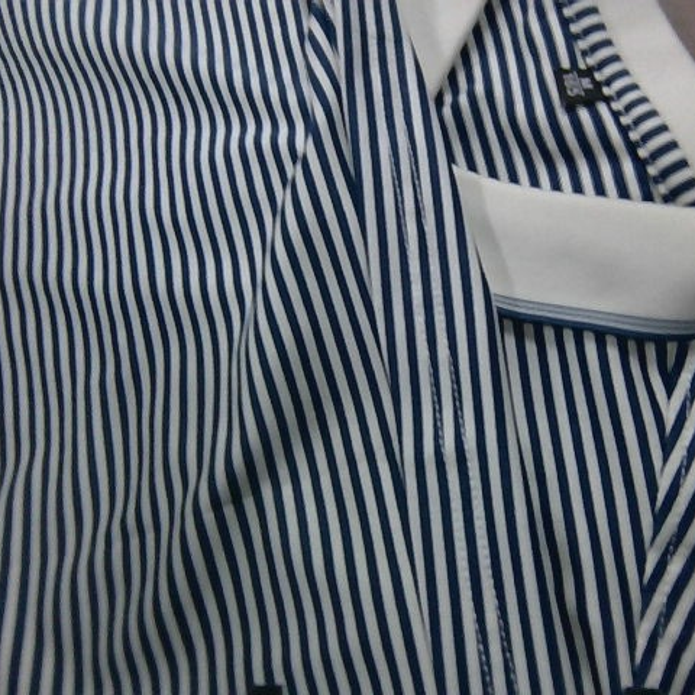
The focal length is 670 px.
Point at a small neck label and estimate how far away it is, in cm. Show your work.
Position in the image: (576, 86)
Edges: (576, 68), (583, 105)
Span in the image = sqrt((583 - 576)^2 + (105 - 68)^2) = 38 px
Real span: about 1.6 cm
Depth = focal length * real span / span in the image = 670 * 1.6 / 38 = 28.2 cm
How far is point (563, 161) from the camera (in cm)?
26.5
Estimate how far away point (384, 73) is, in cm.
27.9
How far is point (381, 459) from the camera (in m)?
0.270
